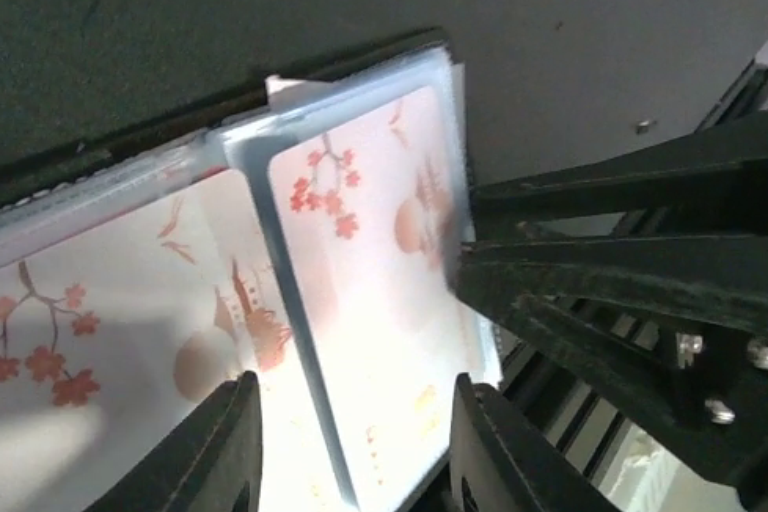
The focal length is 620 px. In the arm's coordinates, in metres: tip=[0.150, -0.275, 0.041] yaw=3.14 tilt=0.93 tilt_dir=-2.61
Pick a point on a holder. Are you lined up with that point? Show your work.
Holder: pixel (297, 322)
Spot straight below the gripper: (256, 380)
Offset right in the image: about 0.010 m
Offset up in the image: about 0.009 m
Image right, in the arm's axes = (cos(yaw), sin(yaw)) = (cos(3.14), sin(3.14)) = (-1.000, 0.002)
Image up, in the arm's axes = (-sin(yaw), cos(yaw)) = (-0.002, -1.000)
Move = offset right * image right + offset up * image up = 0.010 * (-1.000, 0.002) + 0.009 * (-0.002, -1.000) = (-0.010, -0.009) m
Goal = tip + move = (0.150, -0.275) + (-0.010, -0.009) = (0.140, -0.284) m
Length of the move = sqrt((-0.010)^2 + (-0.009)^2) = 0.013 m
Lined up (within 0.02 m)? 0.013 < 0.02, so yes
